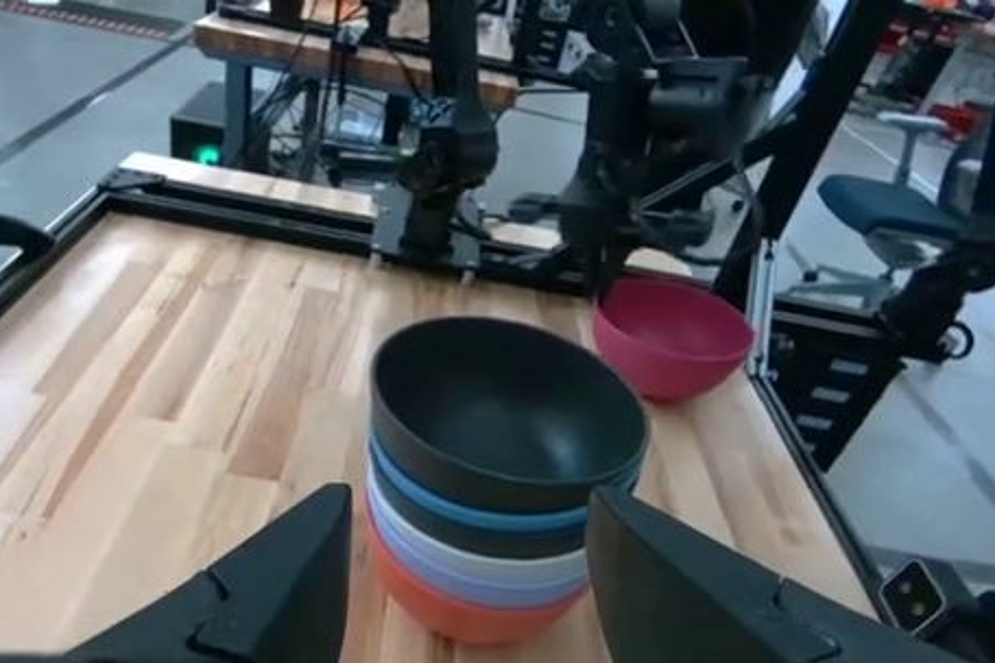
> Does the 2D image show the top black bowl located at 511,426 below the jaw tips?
No.
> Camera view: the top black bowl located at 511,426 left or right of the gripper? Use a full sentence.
The lateral correction needed for the top black bowl located at 511,426 is to the right.
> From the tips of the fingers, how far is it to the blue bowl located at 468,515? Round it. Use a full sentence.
The blue bowl located at 468,515 is located 23 cm from the end effector's fingertips.
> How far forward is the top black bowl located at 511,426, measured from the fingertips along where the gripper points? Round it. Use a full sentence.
The top black bowl located at 511,426 lies ahead of the gripper tips, along the gripper axis, by 32 cm.
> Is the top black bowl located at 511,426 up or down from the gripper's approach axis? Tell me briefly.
It's down in the gripper's frame.
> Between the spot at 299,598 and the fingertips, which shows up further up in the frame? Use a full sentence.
The fingertips are further up in the frame.
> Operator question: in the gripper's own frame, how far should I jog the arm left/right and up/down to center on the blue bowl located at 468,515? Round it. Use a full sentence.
Move the gripper 1 cm to the right and 11 cm down.
